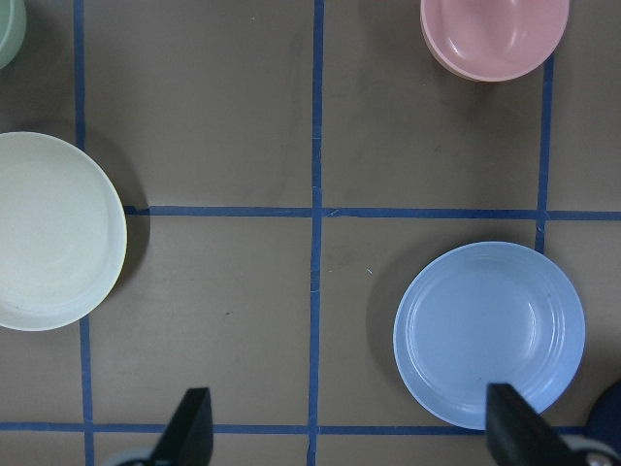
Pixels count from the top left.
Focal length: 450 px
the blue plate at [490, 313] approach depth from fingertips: 319 millimetres.
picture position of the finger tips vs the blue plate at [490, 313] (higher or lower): Lower.
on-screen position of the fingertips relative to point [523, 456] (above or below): Above.
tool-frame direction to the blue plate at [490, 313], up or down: Down.
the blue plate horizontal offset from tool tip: Right 178 millimetres.
